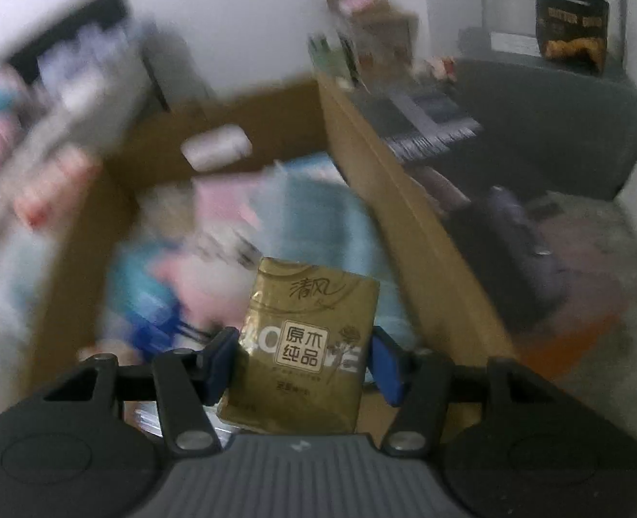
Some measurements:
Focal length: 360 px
Does the camera see the spot at pixel (45, 209) from a shorter distance than the spot at pixel (549, 289)? (yes/no)
No

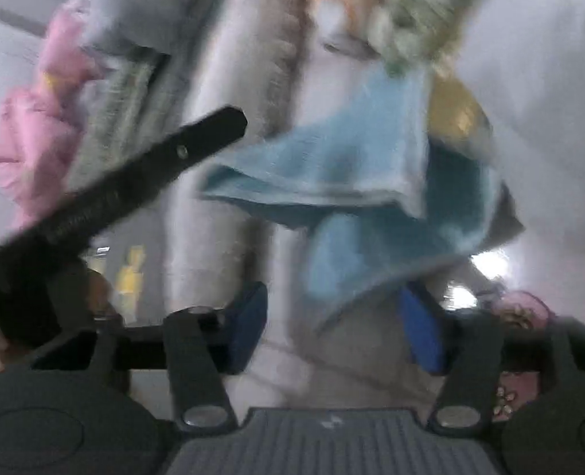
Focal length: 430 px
Does the camera see the spot at pixel (467, 164) from a shorter distance than the spot at pixel (210, 211)? (yes/no)
Yes

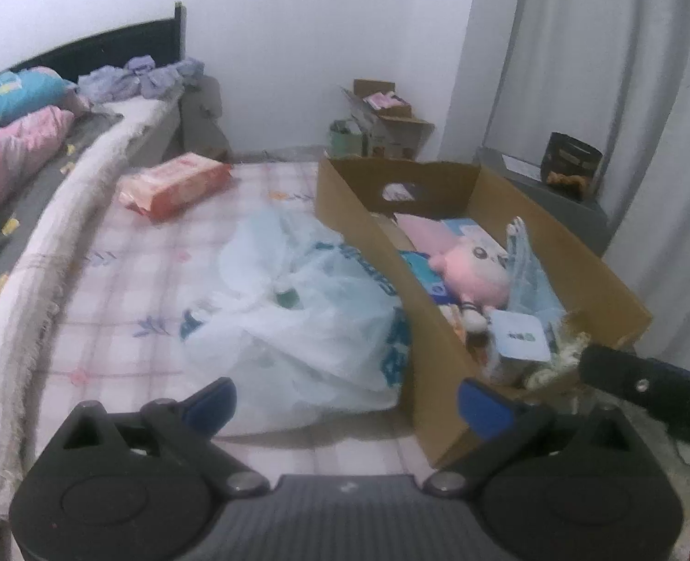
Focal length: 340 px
Does the camera see the spot at pixel (545, 72) from a shorter distance than the spot at pixel (362, 109)? (yes/no)
Yes

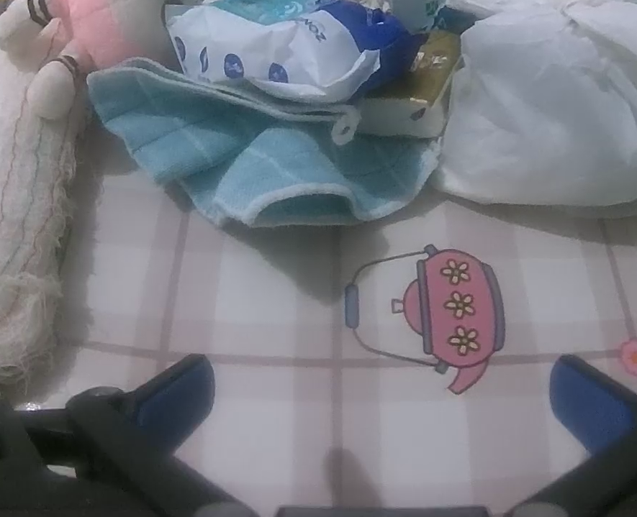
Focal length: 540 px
Does the camera see the spot at pixel (422, 456) from a shorter distance than the spot at pixel (443, 136)? (yes/no)
Yes

